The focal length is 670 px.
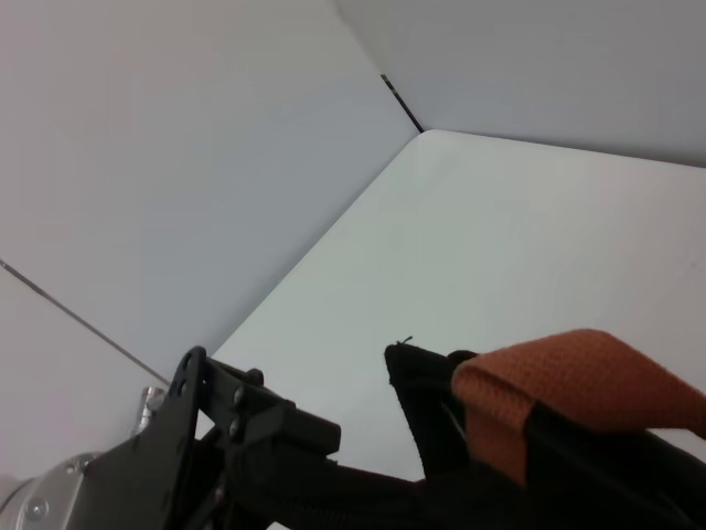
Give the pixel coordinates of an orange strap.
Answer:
[563,381]

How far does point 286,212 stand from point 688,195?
407mm

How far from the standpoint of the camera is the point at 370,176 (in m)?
0.782

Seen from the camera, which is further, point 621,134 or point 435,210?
point 435,210

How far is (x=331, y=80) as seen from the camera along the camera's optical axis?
0.724m

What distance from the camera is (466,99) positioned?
67.0 centimetres

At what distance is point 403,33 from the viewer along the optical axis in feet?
2.122

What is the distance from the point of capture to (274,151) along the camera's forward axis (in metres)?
0.712

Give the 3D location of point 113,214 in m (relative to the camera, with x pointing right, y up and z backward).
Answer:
(-0.237, 0.050, -0.644)

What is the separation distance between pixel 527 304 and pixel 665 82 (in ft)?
0.594

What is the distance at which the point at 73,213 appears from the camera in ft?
2.053

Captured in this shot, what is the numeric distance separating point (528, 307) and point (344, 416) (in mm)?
168

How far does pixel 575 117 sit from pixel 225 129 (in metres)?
0.337

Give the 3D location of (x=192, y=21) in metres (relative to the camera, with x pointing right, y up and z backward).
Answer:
(-0.158, 0.231, -0.634)

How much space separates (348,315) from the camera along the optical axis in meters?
0.621

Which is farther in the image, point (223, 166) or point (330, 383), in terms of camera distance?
point (223, 166)

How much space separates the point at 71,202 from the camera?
0.622 meters

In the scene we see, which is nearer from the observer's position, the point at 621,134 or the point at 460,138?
the point at 621,134
